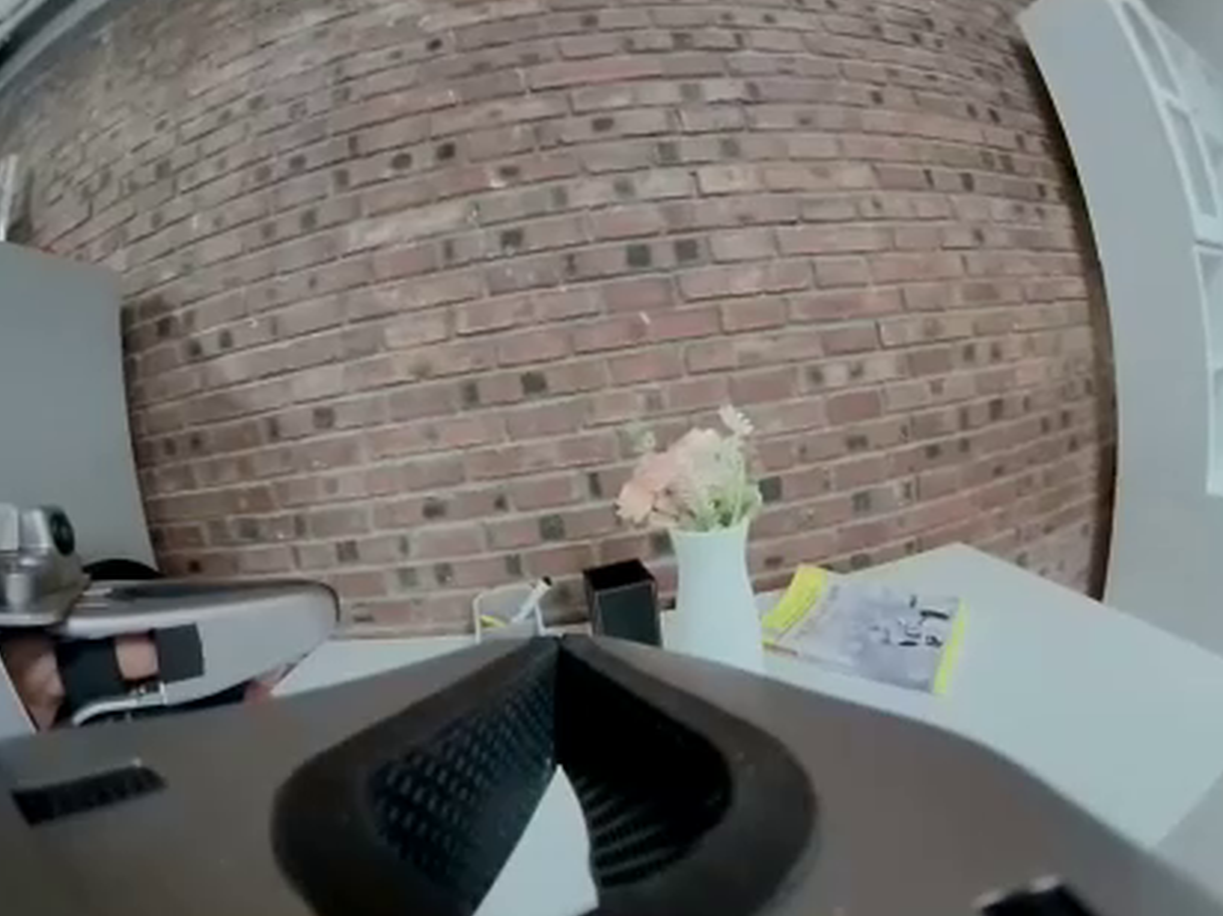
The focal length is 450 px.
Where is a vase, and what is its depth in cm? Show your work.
Position in the image: (721, 623)
Edges: (675, 598), (750, 596)
Size in pixels = √((750 − 675)² + (598 − 596)²) = 75 px
Physical size ≈ 7.2 cm
Distance from the camera = focal length × physical size / size in pixels = 450 × 7.2 / 75 = 43.2 cm
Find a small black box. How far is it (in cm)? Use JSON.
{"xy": [620, 593], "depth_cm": 57.1}
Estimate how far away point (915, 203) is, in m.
0.668
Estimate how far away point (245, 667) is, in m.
0.120
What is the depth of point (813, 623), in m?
0.549
